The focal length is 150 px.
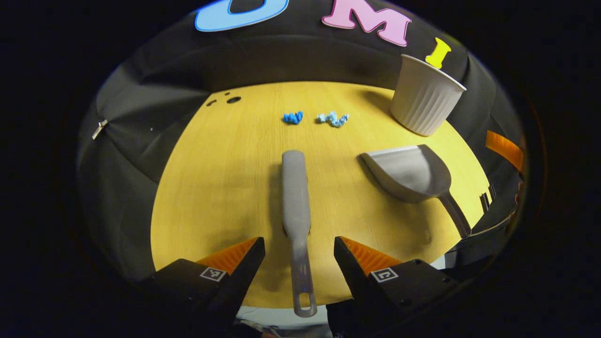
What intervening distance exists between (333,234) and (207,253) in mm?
215

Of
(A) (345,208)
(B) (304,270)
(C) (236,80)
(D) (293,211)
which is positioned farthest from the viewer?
(C) (236,80)

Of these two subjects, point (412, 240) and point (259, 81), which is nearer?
point (412, 240)

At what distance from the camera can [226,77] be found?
399 mm

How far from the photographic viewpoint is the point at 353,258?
0.097 meters

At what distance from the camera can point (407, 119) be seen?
0.323 metres

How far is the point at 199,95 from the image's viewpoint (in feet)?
1.405

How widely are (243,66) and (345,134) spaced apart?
0.434 m

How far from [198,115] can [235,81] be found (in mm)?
204

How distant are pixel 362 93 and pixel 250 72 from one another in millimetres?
424

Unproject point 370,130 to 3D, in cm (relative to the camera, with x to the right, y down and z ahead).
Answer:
(18.2, -12.2, 34.5)

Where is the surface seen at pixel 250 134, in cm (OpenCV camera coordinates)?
(-11.6, -10.2, 33.2)

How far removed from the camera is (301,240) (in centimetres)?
15.1

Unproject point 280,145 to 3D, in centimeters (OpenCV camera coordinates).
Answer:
(-4.1, -6.6, 31.3)

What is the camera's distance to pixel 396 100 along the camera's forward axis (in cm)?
33.1

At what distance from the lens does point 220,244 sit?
196 mm

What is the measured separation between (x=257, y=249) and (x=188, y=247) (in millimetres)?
184

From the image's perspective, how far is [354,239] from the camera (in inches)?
8.13

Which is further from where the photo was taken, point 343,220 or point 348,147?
point 348,147

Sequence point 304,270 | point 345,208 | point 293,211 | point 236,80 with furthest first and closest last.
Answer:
1. point 236,80
2. point 345,208
3. point 293,211
4. point 304,270

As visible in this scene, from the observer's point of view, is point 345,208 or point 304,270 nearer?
point 304,270

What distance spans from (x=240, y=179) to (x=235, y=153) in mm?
75

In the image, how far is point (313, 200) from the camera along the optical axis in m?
0.244
